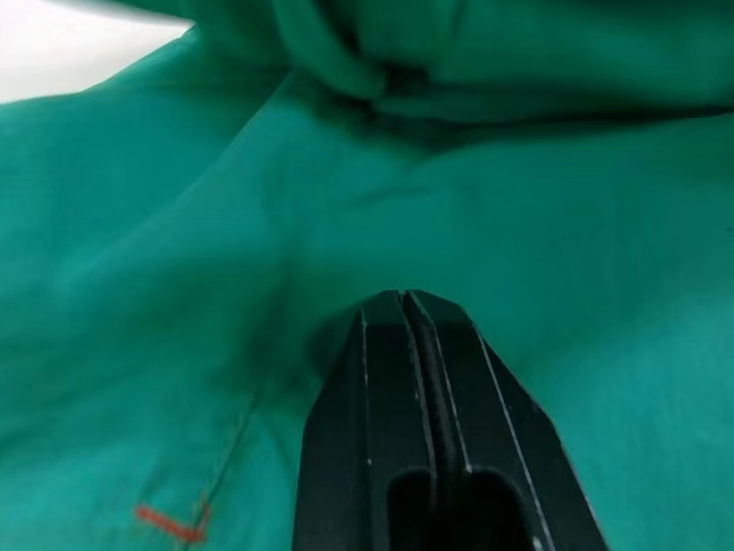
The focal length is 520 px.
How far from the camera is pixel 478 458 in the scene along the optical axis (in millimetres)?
59

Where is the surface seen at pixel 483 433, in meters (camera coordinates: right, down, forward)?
(0.014, 0.019, 0.062)

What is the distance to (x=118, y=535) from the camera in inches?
2.78

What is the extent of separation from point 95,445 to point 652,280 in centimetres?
10.1

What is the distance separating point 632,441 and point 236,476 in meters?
0.063

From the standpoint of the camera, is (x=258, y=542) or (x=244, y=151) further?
(x=244, y=151)

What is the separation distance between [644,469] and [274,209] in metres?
0.077

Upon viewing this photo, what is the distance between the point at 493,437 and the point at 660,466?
0.040 metres

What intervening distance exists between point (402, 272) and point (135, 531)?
62 mm

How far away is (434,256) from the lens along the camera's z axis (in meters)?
0.103

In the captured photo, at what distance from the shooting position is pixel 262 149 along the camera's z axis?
0.105 m

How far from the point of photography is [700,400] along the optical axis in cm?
8.8

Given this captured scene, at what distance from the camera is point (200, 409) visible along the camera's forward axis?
8.4 cm

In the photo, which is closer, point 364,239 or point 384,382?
point 384,382

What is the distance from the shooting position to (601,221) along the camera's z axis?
0.106 meters

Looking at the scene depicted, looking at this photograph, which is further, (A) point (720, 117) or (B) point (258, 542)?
(A) point (720, 117)

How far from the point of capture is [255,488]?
7.7 centimetres

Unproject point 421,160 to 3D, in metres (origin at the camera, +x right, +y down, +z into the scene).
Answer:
(0.012, -0.025, 0.113)

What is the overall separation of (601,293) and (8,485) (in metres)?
0.103

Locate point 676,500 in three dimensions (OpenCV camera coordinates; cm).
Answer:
(4.7, 3.4, 8.1)

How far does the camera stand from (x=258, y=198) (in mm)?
100
